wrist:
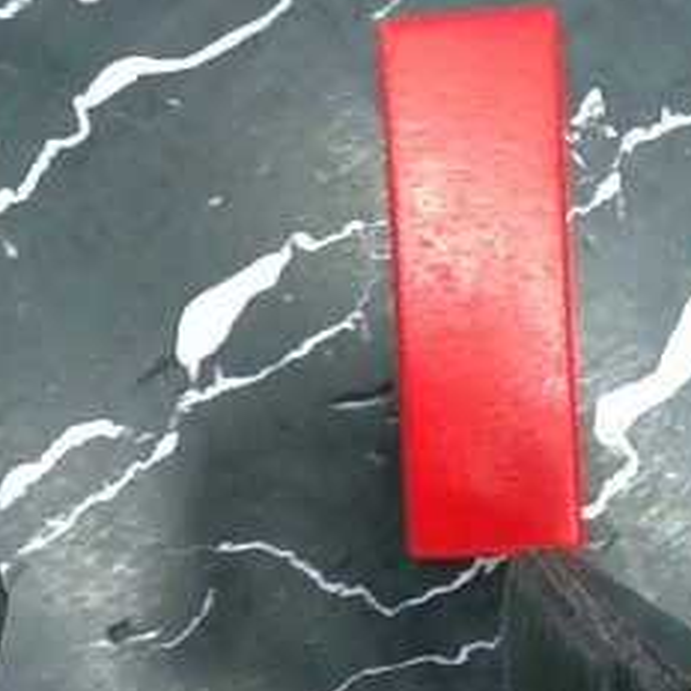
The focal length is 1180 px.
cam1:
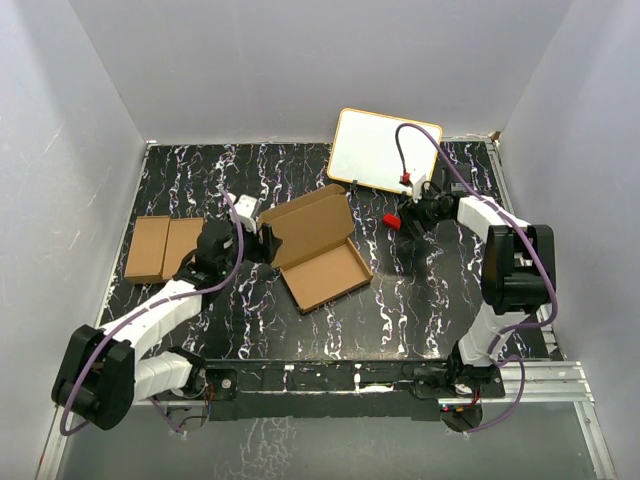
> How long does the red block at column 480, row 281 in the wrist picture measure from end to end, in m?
approx. 0.086m
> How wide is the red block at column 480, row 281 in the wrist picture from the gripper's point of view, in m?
approx. 0.028m
